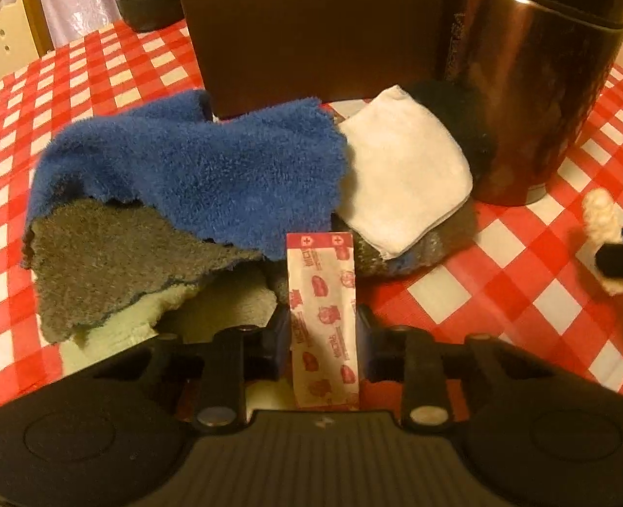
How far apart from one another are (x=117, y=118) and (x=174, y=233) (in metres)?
0.071

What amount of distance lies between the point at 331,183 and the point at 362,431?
12.6cm

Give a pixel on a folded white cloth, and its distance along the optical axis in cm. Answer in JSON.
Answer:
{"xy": [402, 173], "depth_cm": 17.8}

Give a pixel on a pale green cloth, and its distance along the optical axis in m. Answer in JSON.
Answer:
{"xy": [138, 312], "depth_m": 0.129}

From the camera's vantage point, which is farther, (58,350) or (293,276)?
(58,350)

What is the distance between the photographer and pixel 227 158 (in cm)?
16.4

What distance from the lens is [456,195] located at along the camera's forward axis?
0.584 feet

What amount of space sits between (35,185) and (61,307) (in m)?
0.086

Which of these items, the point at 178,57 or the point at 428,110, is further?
the point at 178,57

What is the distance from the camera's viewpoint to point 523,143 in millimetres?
177

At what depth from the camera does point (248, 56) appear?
239 mm

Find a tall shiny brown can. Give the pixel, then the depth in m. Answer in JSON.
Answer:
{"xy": [538, 61], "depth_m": 0.132}

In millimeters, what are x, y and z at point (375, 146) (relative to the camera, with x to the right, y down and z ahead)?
(33, -55, 179)

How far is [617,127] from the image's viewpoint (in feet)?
0.860

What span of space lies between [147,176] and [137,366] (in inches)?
4.67

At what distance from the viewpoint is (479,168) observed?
203mm

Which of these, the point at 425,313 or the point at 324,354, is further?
the point at 425,313

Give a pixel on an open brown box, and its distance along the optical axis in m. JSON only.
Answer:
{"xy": [314, 18], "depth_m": 0.217}

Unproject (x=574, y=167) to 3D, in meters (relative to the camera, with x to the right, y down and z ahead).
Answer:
(0.218, -0.067, 0.238)

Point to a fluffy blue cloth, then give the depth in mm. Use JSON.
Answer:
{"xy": [197, 168], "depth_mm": 165}

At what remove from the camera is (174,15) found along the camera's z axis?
40.3cm

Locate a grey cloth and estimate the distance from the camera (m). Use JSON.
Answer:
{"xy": [109, 256], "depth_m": 0.153}

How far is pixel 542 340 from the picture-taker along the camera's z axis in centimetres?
17.4
